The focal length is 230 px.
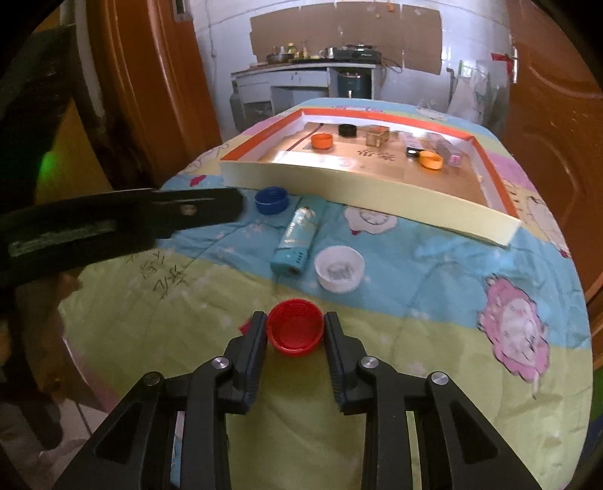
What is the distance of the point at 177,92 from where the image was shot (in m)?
0.239

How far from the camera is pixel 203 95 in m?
0.282

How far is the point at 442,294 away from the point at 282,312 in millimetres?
103

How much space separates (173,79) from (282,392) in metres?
0.383

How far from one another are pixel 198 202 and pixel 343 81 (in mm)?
1841

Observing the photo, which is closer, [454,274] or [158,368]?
[158,368]

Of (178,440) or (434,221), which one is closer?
(178,440)

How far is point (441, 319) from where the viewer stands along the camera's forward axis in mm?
119

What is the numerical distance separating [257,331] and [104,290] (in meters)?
0.177

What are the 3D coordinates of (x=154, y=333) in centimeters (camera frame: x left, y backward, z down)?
(9.9, -13.4, 5.2)

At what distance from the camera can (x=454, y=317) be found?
118 millimetres

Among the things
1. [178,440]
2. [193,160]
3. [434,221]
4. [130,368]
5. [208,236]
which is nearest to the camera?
[178,440]

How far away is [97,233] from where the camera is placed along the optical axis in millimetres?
43

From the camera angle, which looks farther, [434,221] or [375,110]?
[375,110]

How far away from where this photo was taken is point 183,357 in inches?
4.82

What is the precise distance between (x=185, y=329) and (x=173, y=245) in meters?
0.089

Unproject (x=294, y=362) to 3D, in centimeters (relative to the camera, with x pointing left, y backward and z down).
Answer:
(0.2, -11.6, 5.6)

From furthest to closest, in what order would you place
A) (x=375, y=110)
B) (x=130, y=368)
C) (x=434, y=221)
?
(x=375, y=110) > (x=434, y=221) > (x=130, y=368)

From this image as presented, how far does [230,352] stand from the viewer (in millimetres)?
86

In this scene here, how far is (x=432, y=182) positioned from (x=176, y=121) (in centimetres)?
34.9

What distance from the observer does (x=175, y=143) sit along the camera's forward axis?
0.922 feet

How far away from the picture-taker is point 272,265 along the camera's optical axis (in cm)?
15.5

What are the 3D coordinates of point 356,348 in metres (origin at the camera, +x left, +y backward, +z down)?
(-0.025, -0.089, 0.038)
